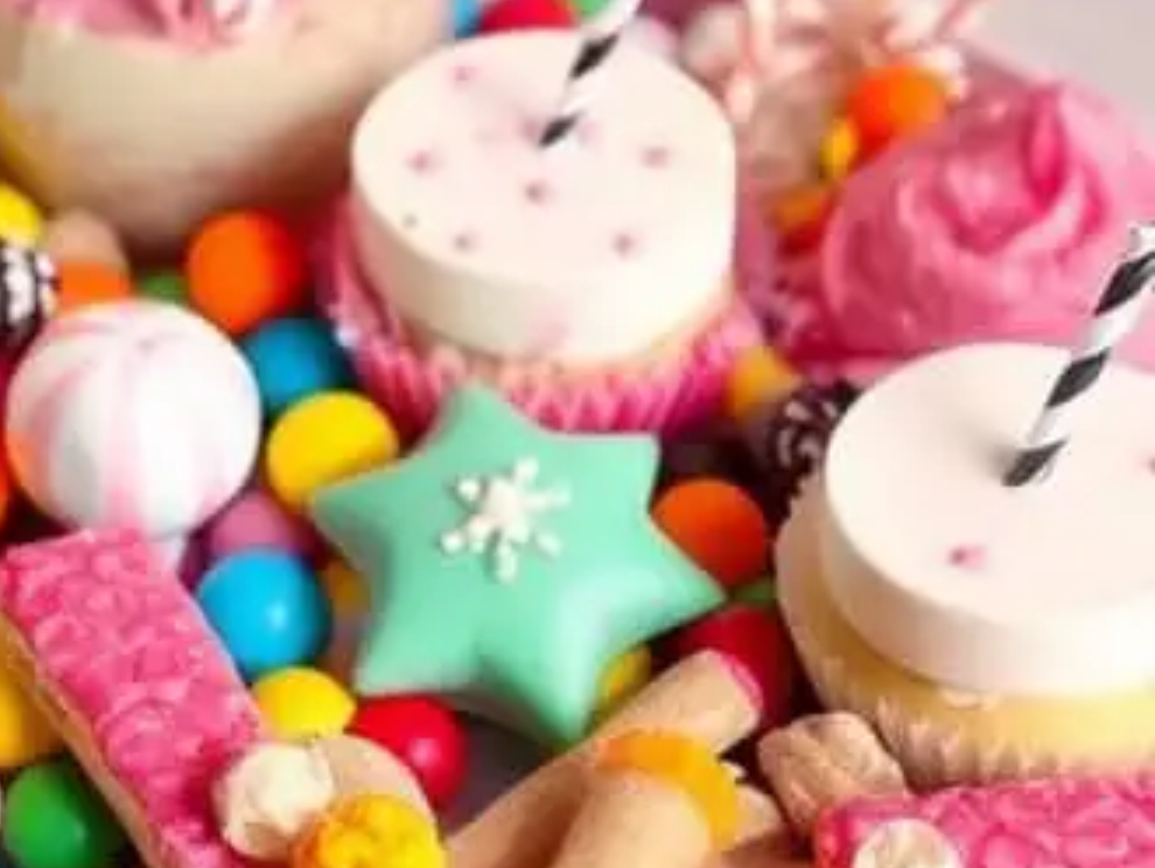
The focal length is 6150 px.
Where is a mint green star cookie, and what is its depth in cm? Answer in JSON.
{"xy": [512, 561], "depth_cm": 85.1}
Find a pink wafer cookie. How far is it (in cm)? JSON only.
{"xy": [141, 701], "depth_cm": 83.4}
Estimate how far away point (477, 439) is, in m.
0.867
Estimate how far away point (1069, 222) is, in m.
0.874
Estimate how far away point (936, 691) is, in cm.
81.9
